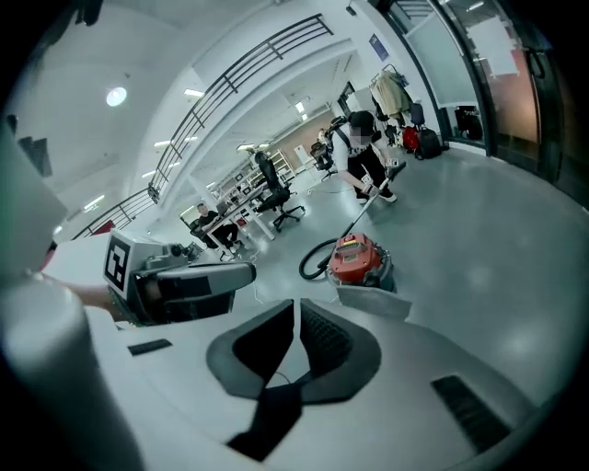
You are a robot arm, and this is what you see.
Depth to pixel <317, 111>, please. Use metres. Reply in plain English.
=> 5.44 metres, roughly.
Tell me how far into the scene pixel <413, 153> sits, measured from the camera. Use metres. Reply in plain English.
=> Estimated at 1.92 metres.
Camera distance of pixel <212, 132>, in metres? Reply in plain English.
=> Pixel <212, 132> sits about 2.79 metres away.
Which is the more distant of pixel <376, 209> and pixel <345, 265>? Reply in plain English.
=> Pixel <376, 209> is farther.
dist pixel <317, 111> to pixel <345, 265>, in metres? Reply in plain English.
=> Roughly 7.71 metres in a straight line.
